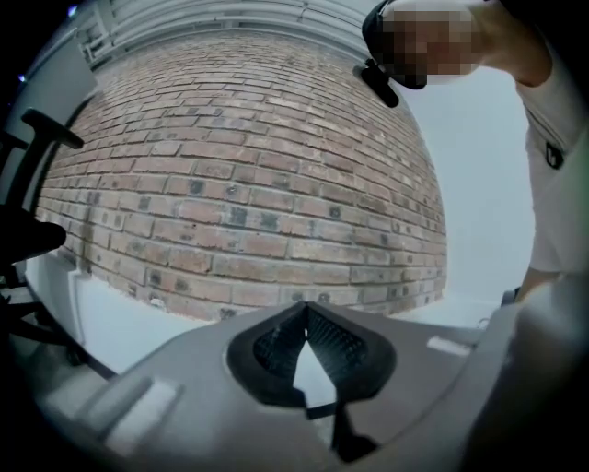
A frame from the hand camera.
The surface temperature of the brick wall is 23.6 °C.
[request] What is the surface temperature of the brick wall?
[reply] 23.6 °C
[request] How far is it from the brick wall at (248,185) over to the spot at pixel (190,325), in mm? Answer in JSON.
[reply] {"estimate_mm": 367}
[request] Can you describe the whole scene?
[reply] A wide, rounded view shows an indoor space with a patterned wall filling the middle and white surfaces around it. A person with a pixelated face leans in at the upper right, and dark chair-like parts stand at the left. The gripper's pale body and black jaws fill the bottom.
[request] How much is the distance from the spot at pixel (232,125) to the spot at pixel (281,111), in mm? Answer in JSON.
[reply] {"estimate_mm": 176}
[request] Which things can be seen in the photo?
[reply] Gripper jaws, brick wall, person, dark chair-like parts, white surfaces
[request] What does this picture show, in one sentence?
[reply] It is a fisheye view over a gripper's dark jaws, with a wall and a person in a pale top beyond them.
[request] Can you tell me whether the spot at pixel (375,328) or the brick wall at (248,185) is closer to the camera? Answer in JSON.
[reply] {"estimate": "spot at pixel (375,328)"}
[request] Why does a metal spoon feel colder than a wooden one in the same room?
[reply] Metal conducts heat away from your hand faster than wood does.
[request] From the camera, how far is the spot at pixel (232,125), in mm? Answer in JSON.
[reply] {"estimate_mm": 328}
